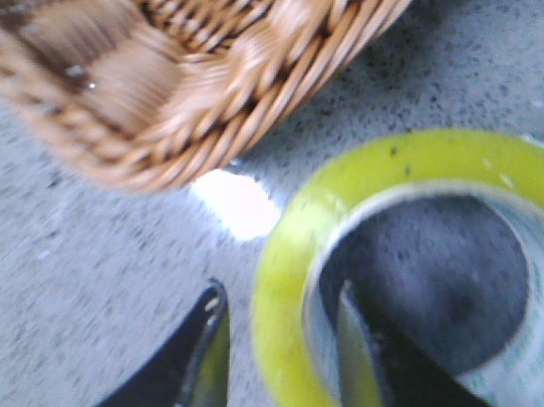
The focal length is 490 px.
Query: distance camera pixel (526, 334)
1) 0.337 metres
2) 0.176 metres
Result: 2) 0.176 metres
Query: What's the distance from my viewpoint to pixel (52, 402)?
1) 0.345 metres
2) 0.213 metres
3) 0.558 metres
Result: 2) 0.213 metres
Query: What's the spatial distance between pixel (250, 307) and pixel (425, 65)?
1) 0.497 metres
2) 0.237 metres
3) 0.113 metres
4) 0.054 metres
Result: 3) 0.113 metres
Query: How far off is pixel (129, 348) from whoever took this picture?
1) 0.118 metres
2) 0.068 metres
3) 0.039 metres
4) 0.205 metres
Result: 4) 0.205 metres
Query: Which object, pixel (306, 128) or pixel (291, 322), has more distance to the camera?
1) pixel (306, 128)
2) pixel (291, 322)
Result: 1) pixel (306, 128)
